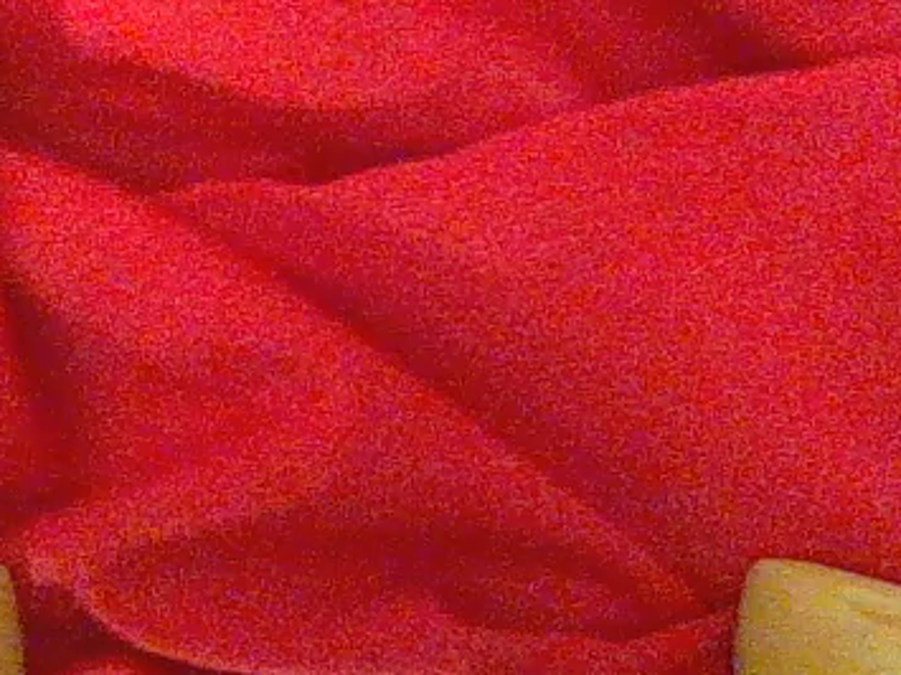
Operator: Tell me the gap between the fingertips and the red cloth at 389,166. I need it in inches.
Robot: 1.7 inches
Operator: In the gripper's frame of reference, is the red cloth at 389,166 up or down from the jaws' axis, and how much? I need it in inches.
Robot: up: 1.4 inches
